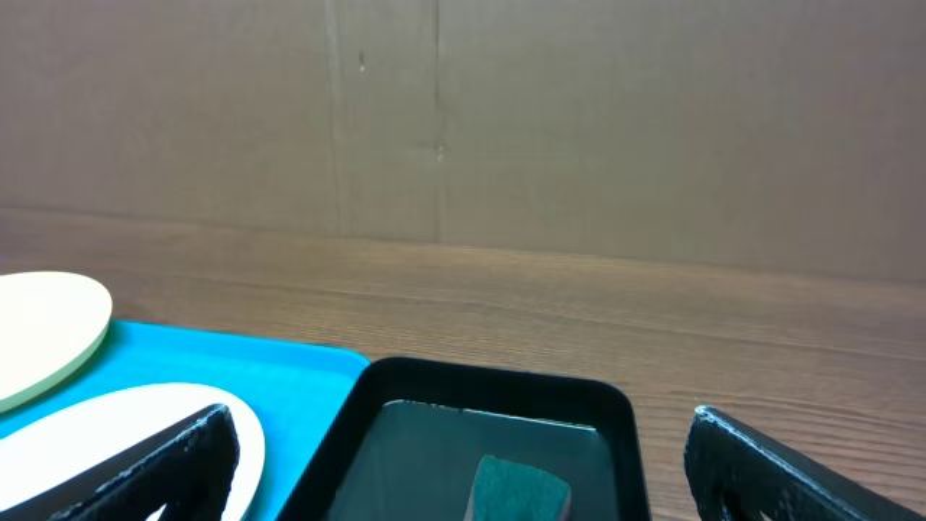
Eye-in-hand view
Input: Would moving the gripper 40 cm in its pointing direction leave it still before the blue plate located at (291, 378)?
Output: No
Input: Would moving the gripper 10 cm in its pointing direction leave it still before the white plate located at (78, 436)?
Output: Yes
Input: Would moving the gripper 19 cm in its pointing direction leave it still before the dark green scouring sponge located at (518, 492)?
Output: No
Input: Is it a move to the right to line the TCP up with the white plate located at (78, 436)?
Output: No
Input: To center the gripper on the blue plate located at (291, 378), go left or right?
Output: Left
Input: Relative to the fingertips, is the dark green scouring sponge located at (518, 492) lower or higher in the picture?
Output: Lower
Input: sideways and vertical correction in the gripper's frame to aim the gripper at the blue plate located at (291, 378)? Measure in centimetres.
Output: Left 14 cm; down 18 cm
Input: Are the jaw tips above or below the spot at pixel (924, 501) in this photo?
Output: Above
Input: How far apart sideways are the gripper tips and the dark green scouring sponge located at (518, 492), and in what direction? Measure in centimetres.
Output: Right 3 cm
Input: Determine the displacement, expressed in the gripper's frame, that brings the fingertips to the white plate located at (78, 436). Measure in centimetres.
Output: Left 27 cm; down 18 cm; forward 17 cm
